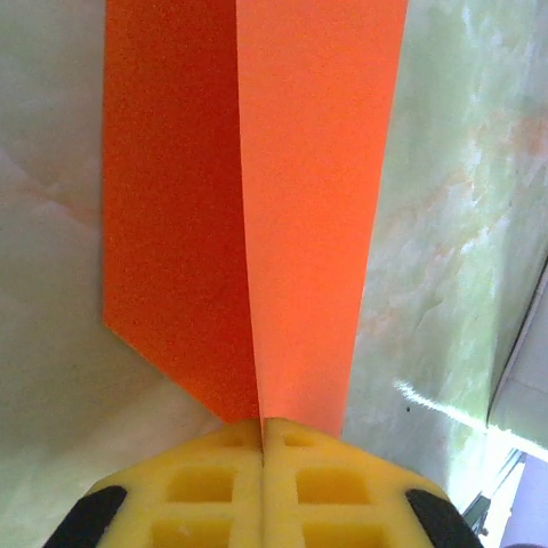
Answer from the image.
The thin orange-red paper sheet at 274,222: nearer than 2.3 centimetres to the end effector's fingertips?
No.
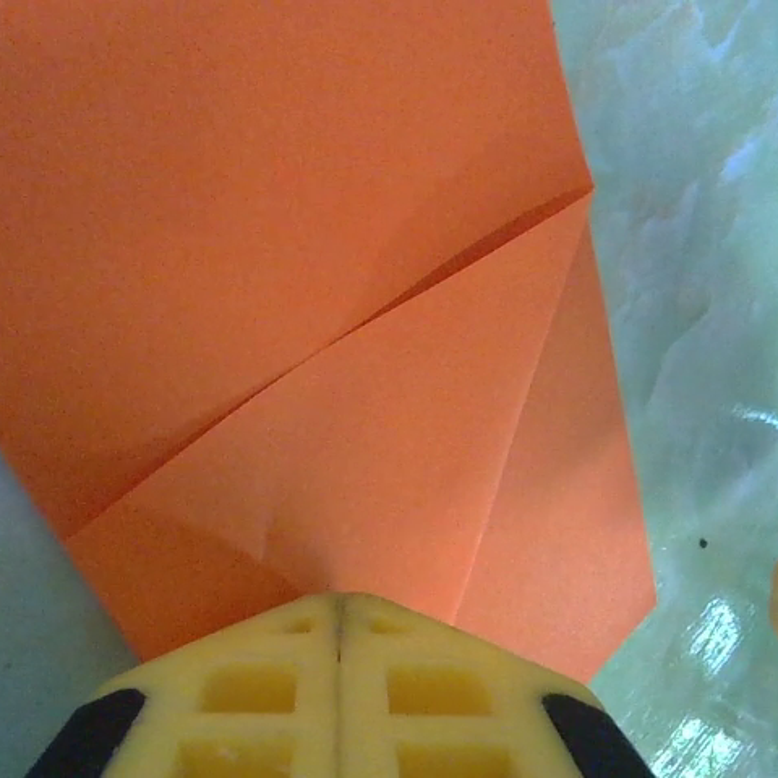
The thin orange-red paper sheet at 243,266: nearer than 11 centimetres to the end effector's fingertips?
Yes.
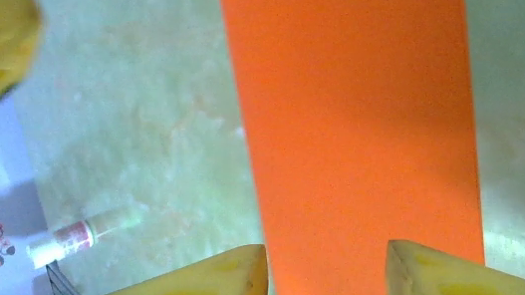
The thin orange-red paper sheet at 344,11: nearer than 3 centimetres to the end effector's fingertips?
No.
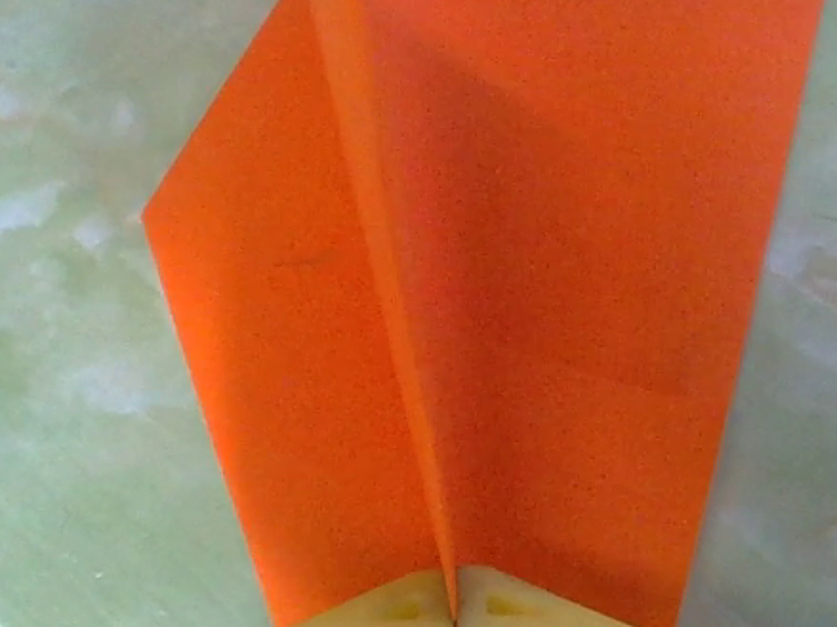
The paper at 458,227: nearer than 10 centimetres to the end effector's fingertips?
Yes.
